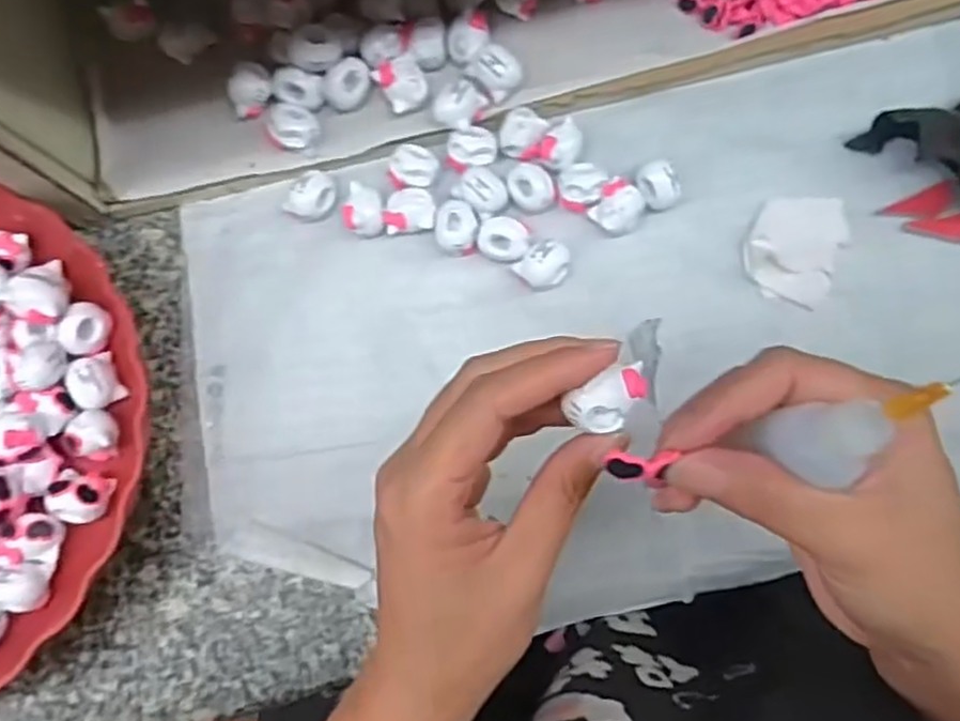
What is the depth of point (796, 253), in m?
0.371
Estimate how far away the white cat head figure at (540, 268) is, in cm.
36.9
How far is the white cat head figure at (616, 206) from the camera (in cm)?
37.6
